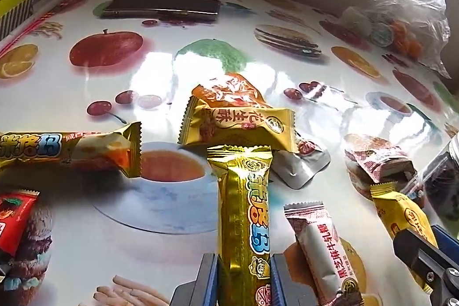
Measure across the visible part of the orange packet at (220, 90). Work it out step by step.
Real span ≈ 5.8 cm
Endpoints: (191, 90), (258, 90)
Apparent span = 258 − 191 = 67 px
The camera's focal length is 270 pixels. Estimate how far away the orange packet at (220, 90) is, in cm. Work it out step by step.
Depth = focal length × real span ÷ apparent span = 270 × 5.8 ÷ 67 = 23.4 cm
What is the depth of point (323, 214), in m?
0.158
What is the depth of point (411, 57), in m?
0.428
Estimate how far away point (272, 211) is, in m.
0.172
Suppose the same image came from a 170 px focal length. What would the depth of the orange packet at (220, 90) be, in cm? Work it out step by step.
Depth = focal length × real span ÷ apparent span = 170 × 5.8 ÷ 67 = 14.7 cm
